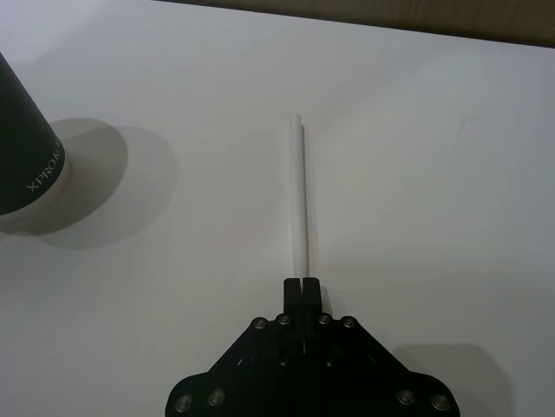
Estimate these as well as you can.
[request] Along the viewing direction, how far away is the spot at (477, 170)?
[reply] 21.5 centimetres
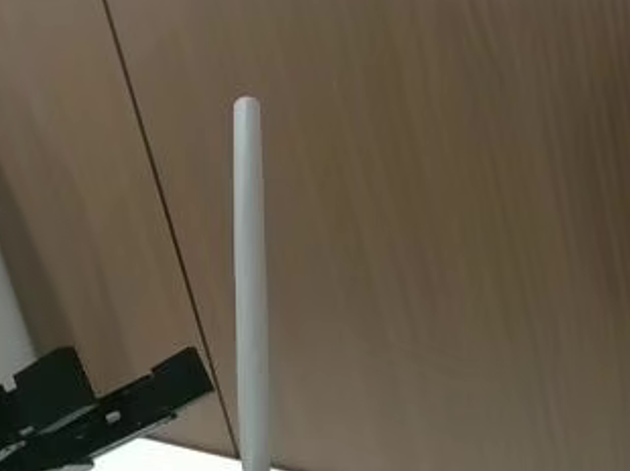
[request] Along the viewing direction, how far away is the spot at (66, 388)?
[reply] 20.4 centimetres
